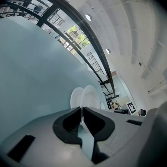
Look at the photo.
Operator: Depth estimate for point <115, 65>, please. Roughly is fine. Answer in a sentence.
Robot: Point <115, 65> has a depth from the camera of 166 inches.
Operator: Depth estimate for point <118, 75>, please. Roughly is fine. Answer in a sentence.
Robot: Point <118, 75> has a depth from the camera of 205 inches.
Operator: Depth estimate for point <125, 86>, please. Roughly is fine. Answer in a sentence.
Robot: Point <125, 86> has a depth from the camera of 176 inches.
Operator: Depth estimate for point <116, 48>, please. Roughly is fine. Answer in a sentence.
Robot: Point <116, 48> has a depth from the camera of 151 inches.
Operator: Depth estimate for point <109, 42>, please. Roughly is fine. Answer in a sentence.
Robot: Point <109, 42> has a depth from the camera of 162 inches.
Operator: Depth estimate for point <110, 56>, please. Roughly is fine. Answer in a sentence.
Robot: Point <110, 56> has a depth from the camera of 188 inches.
